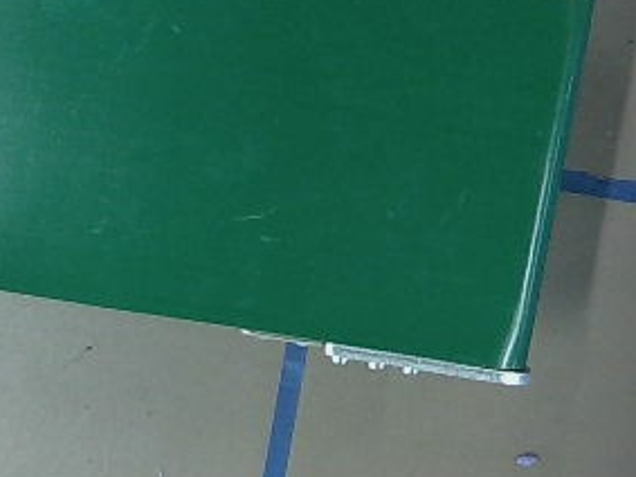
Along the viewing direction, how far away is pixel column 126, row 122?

39.3cm

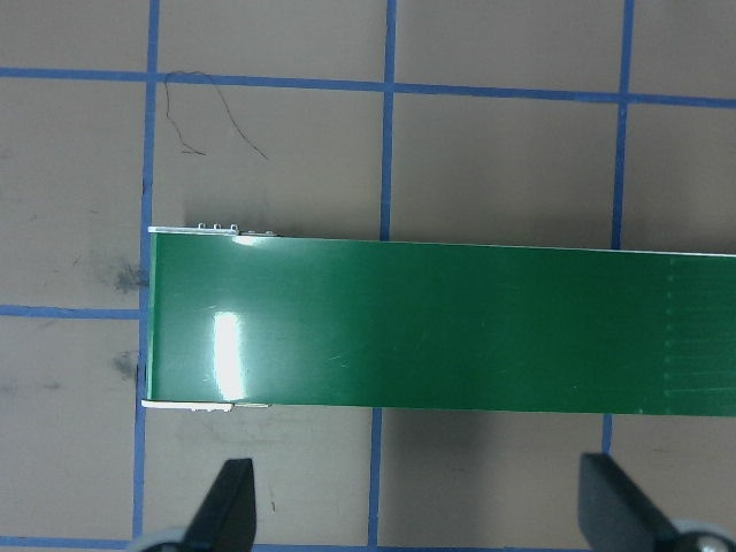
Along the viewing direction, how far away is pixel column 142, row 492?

54.7cm

